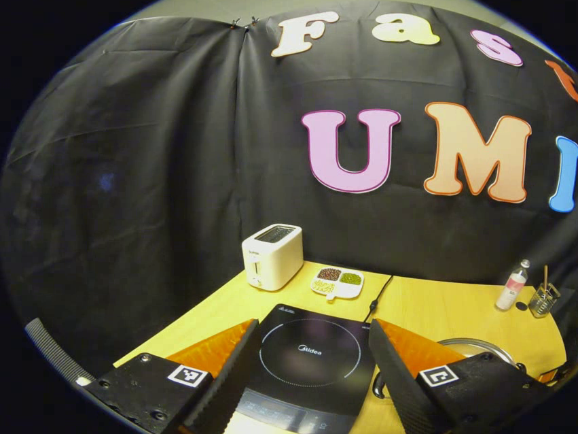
Which one's further back, the induction cooktop at column 310, row 367 or point column 232, row 294? Reply in plain English. Point column 232, row 294 is further away.
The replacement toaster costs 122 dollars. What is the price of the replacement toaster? 122 dollars
What is the distance between the induction cooktop at column 310, row 367 and point column 371, row 188, measured point to point, in cm? Reply in plain English. Roughly 55.4 centimetres.
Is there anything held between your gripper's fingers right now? No, my gripper is open and isn't holding anything.
From the camera's point of view, is point column 264, row 365 or point column 371, row 188 farther away? Reply in plain English. Point column 371, row 188 is further away.
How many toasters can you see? Just one.
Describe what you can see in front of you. A wooden table with kitchen items, including a white toaster and a black cooktop, stands in front of a black curtain decorated with colourful letters.
